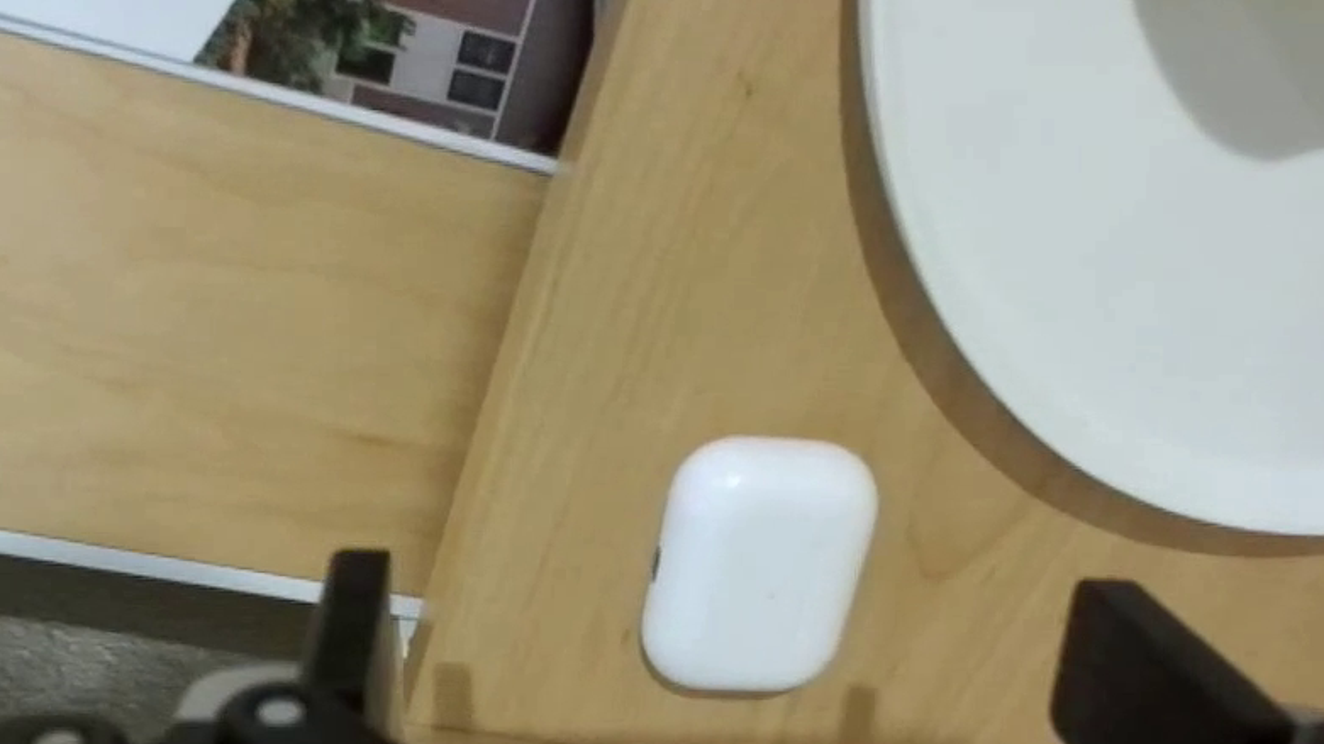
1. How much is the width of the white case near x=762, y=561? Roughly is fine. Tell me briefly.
The true width of the white case near x=762, y=561 is 4cm.
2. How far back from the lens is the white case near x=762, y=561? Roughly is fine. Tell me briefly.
The distance from the camera to the white case near x=762, y=561 is 26cm.
